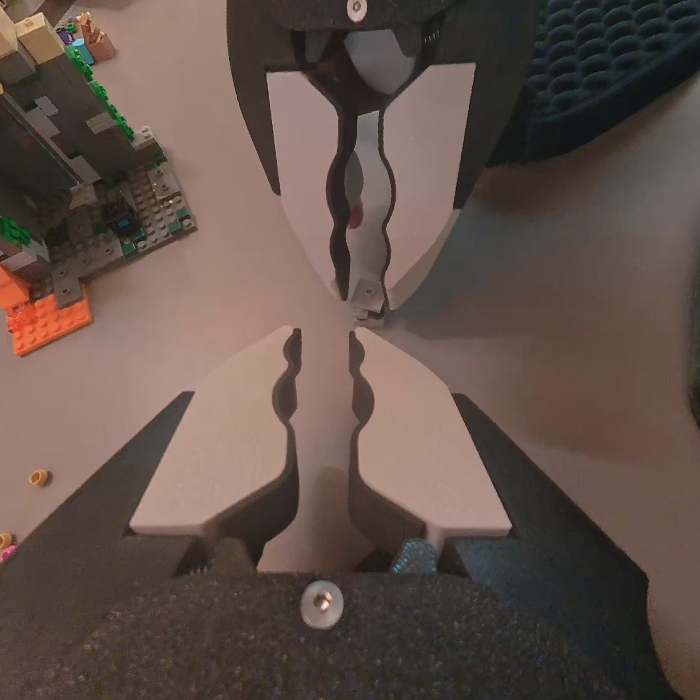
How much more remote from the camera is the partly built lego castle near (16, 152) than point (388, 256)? 6.4 centimetres
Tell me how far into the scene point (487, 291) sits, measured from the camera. 19.2 centimetres
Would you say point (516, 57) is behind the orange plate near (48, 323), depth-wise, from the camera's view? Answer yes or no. no
